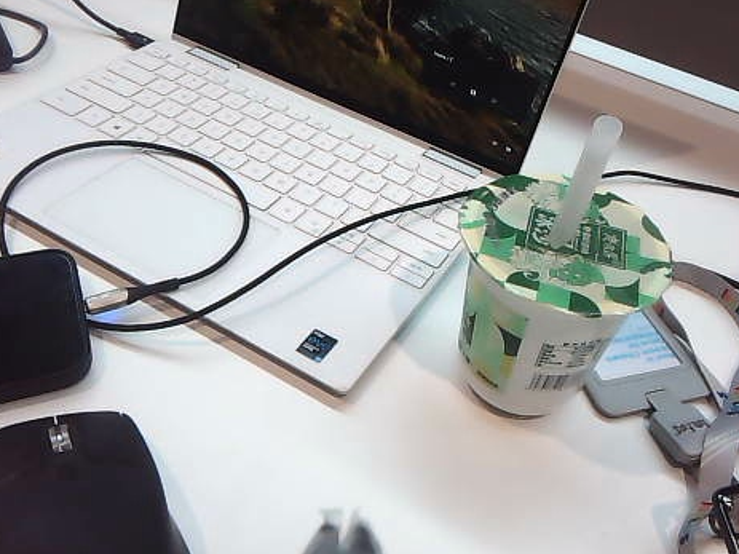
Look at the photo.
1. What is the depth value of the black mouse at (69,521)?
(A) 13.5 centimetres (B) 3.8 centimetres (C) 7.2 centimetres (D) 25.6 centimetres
D
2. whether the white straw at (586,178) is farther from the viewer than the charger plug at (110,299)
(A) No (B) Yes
A
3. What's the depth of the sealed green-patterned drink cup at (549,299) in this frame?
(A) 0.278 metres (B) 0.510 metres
A
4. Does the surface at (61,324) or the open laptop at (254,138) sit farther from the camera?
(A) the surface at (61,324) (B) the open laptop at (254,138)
B
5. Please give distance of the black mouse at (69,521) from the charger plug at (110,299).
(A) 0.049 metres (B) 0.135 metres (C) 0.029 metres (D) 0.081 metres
B
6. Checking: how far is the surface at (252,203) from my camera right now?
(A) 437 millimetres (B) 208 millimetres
A
